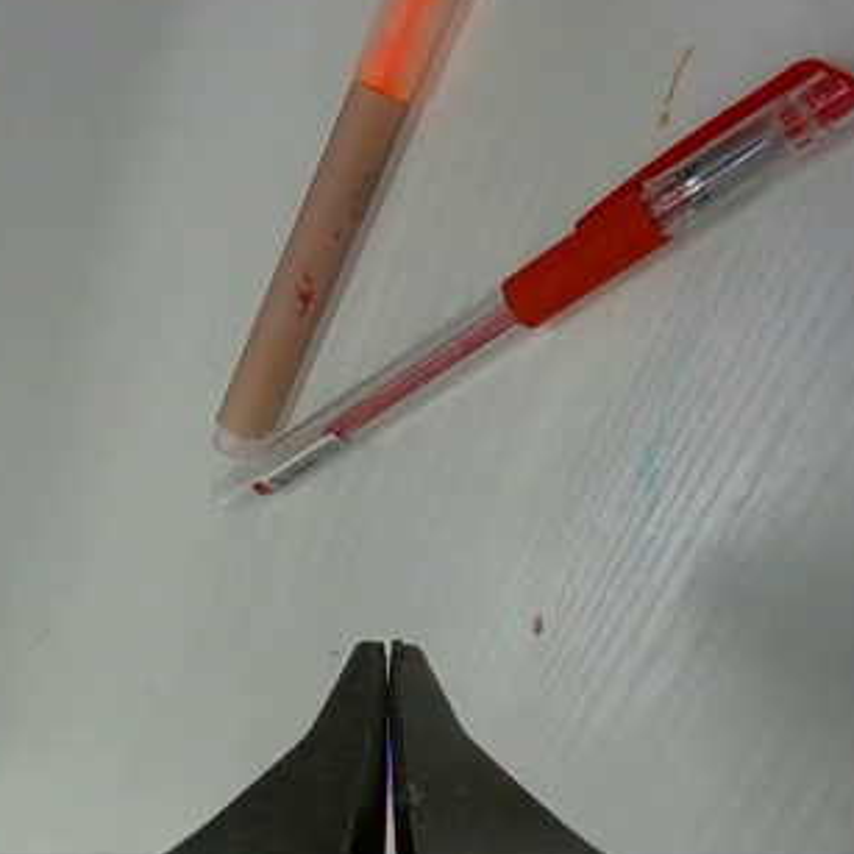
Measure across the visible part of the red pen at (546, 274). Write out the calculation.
True span ≈ 14.8 cm
Opposite edges: (222, 484), (851, 78)
Span in pixels = √((851 - 222)² + (484 - 78)²) = 749 px
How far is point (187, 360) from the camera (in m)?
0.249
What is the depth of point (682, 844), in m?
0.192
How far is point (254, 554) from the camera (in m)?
0.243
